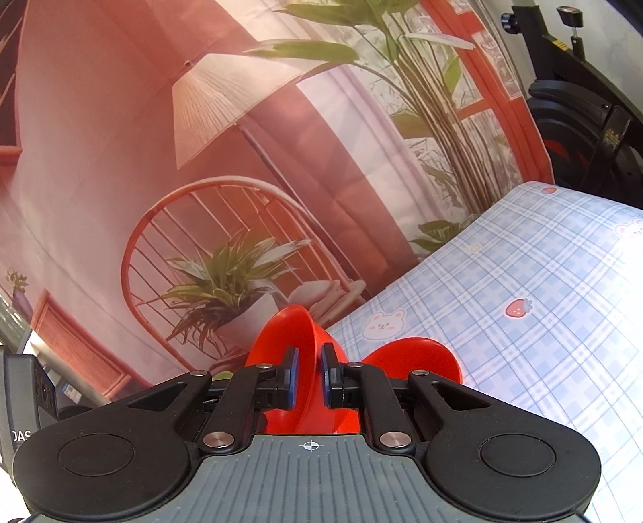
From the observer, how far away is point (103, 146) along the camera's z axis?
1.279 feet

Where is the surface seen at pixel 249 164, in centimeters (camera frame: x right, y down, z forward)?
(-9.1, -18.2, 44.3)

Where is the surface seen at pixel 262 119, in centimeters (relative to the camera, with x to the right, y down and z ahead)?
(-6.9, -24.7, 41.1)

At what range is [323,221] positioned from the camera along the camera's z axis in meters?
0.506

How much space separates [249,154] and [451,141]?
1.131 feet

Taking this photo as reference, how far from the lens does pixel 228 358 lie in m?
0.618

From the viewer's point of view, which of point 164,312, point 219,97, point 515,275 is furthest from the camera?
point 164,312

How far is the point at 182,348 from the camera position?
0.596m

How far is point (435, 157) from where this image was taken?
45.7 centimetres

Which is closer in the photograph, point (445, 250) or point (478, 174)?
point (445, 250)

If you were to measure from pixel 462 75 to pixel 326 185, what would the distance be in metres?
0.328

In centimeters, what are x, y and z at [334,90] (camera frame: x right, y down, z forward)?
(4.2, -29.3, 39.8)

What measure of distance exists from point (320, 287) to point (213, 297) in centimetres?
20.1

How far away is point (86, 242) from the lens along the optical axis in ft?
1.525

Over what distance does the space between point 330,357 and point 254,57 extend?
0.450m

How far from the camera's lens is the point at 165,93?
0.368 meters

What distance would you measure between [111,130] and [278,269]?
394 millimetres

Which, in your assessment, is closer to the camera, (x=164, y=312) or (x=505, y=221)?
(x=505, y=221)

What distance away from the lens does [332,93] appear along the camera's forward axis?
40.1cm

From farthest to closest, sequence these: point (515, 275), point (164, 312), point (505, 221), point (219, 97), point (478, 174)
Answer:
point (164, 312) → point (478, 174) → point (219, 97) → point (505, 221) → point (515, 275)

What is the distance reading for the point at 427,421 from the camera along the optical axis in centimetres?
6.7

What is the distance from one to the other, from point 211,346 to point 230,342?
4.5 cm

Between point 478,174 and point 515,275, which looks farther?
point 478,174
